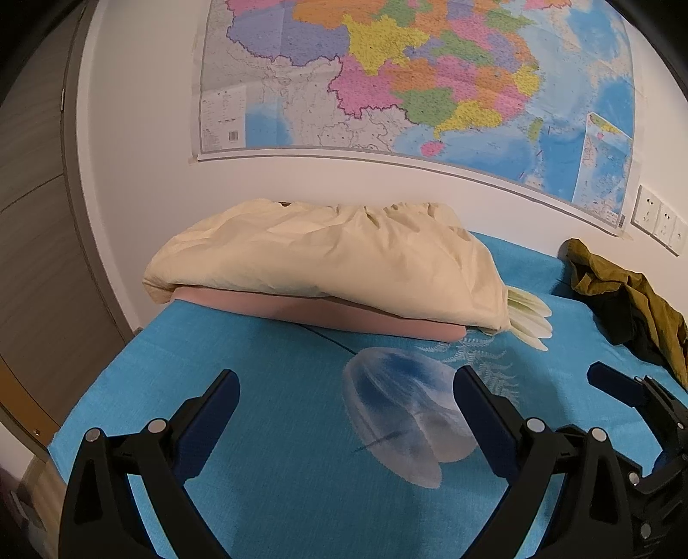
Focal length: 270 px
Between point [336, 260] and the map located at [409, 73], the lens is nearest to point [336, 260].
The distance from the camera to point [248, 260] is 26.0 cm.
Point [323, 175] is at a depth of 43.4 cm.
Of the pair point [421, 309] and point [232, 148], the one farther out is point [232, 148].
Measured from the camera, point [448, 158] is 35.6 cm away.
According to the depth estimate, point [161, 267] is 30.3 cm from the camera.
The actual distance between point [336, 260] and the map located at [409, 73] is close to 32.8 cm.
